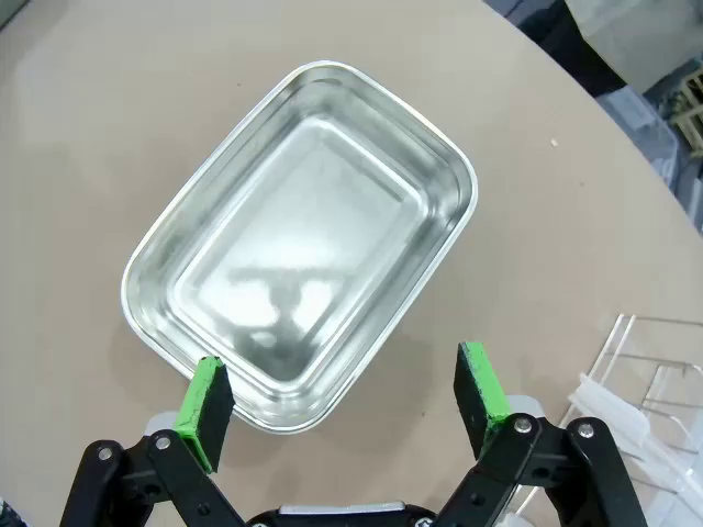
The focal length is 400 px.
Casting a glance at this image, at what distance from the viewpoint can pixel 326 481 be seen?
24.5 centimetres

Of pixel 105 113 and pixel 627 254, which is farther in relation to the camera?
pixel 627 254

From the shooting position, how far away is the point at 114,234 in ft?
0.766

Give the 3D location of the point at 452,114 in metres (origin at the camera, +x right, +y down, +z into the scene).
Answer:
(0.075, -0.117, 0.280)

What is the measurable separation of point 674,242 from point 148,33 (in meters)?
0.521

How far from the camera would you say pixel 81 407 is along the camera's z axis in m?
0.220

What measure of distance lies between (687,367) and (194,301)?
1.543 feet

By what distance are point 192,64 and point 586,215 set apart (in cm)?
33.2

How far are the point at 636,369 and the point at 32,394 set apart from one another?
49.9 cm

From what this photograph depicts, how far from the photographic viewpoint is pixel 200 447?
9.7cm

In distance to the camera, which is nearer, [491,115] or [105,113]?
[105,113]

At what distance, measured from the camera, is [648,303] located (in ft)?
0.998

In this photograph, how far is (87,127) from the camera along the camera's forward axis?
23.3cm

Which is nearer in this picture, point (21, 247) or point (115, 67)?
point (21, 247)

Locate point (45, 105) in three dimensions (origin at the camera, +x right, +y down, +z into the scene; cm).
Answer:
(-23.9, -12.9, 22.7)

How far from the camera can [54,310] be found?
222mm

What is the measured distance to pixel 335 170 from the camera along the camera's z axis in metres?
0.261

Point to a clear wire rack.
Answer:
(648, 374)
